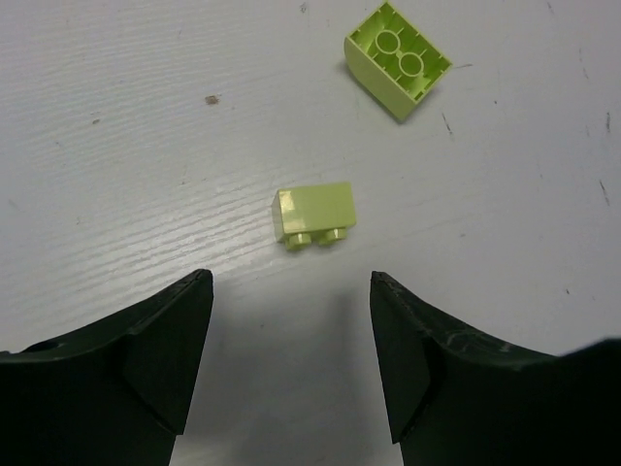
Across, is the pale lime lego @ (391,57) bigger than 2cm?
Yes
